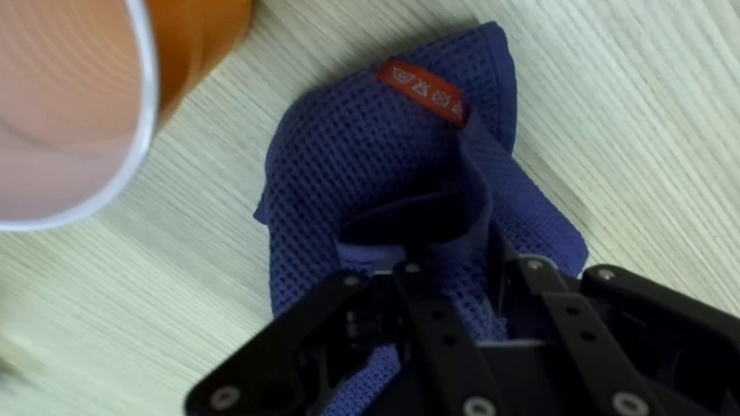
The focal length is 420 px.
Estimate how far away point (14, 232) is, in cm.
25.6
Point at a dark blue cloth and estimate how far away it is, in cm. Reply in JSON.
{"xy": [347, 173], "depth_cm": 18.1}
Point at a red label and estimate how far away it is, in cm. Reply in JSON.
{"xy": [424, 92], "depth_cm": 16.5}
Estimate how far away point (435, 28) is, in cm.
18.5
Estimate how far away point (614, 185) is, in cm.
21.7
